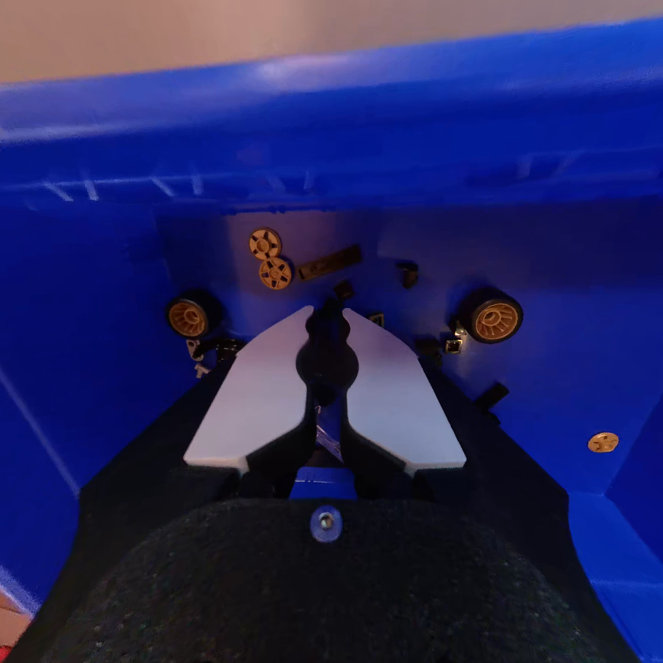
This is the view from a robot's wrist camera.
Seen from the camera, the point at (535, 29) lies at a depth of 95 mm.
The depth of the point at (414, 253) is 130 mm.
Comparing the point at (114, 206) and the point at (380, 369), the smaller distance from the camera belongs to the point at (380, 369).
